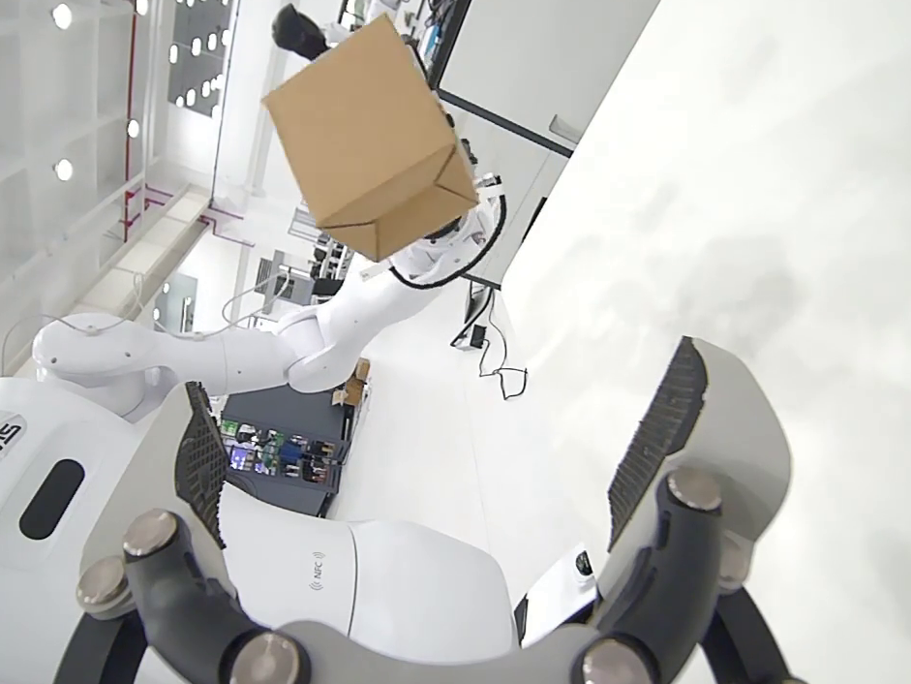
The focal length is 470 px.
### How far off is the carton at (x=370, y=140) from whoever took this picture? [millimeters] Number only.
231

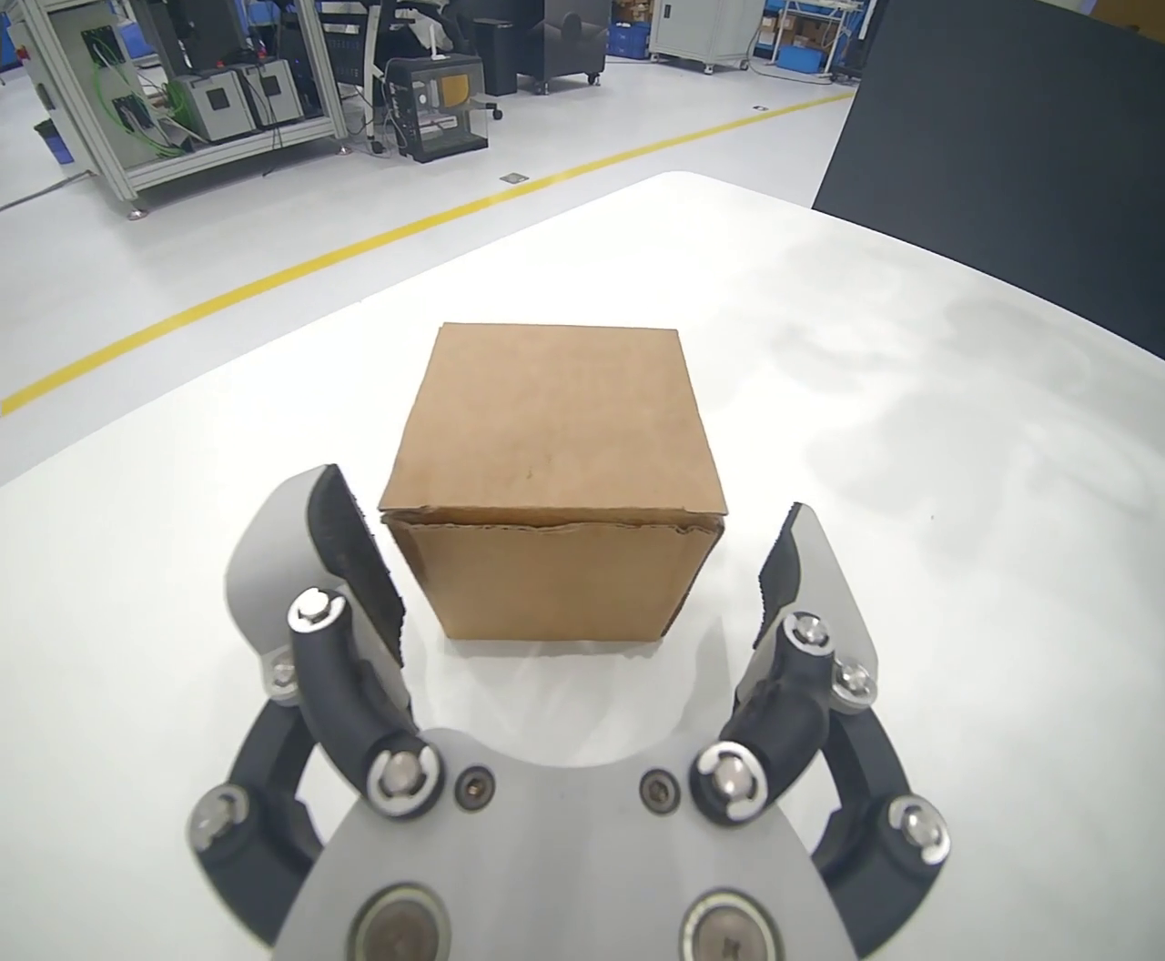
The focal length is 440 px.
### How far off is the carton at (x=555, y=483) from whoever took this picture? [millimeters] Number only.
106

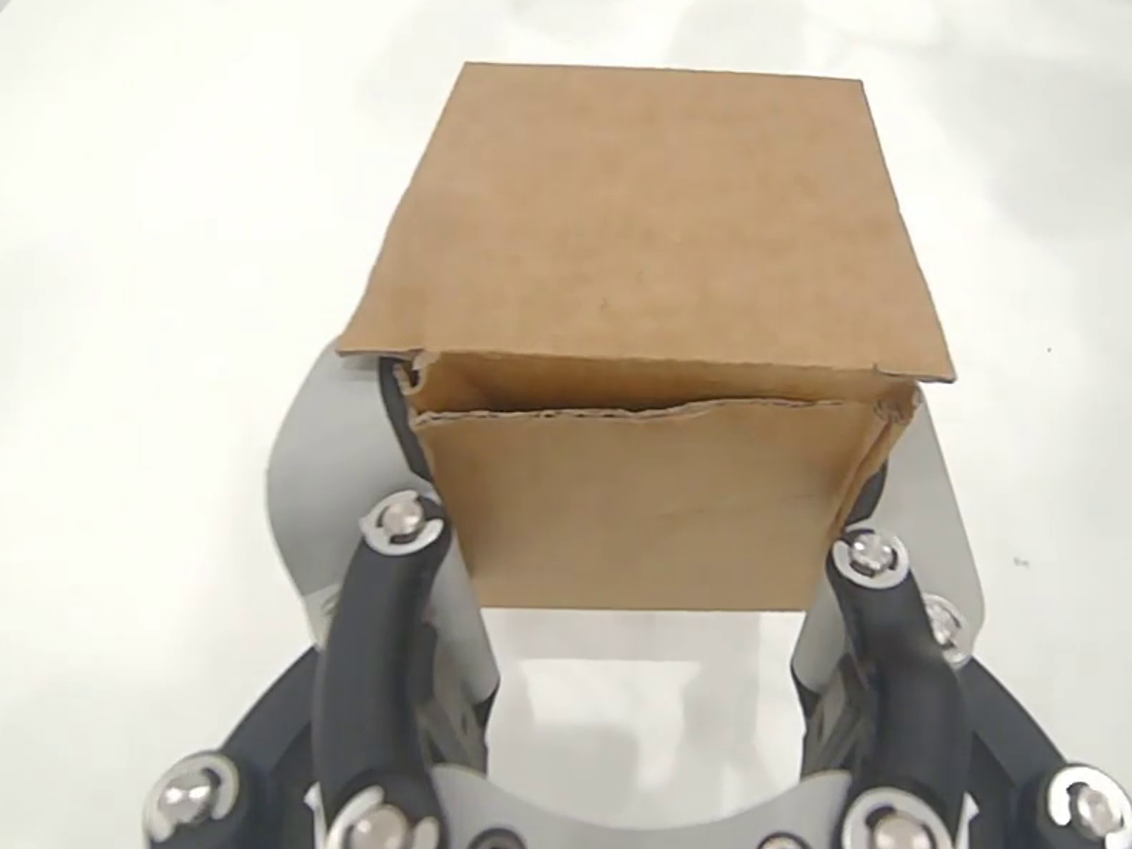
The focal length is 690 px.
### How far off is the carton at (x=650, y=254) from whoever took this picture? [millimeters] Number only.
103

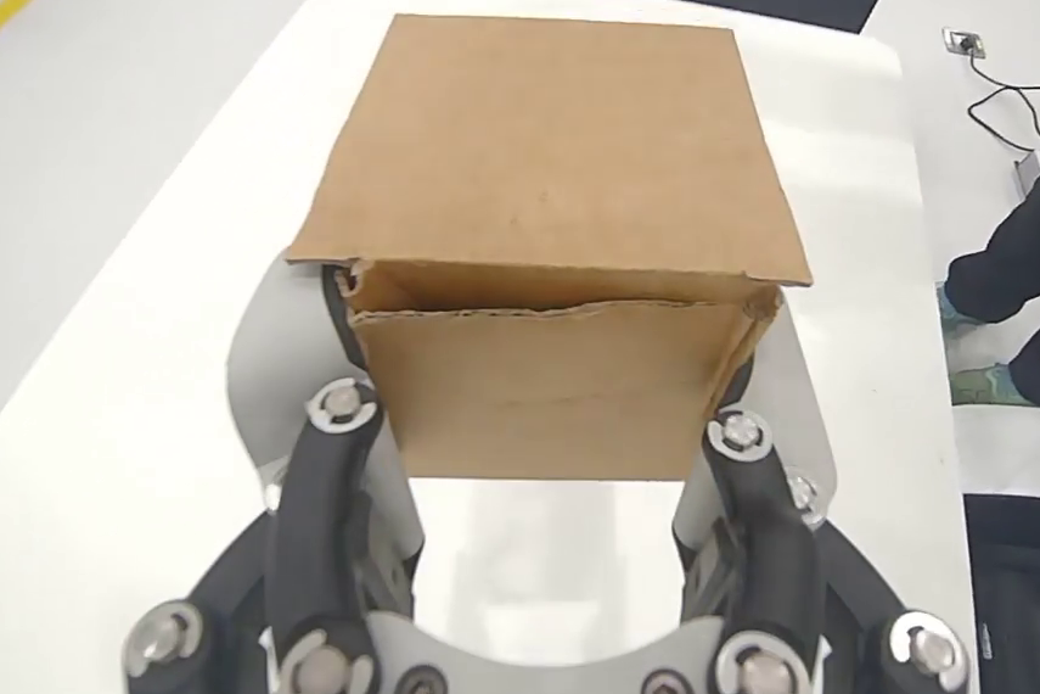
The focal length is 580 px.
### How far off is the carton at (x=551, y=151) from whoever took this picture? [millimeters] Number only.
109

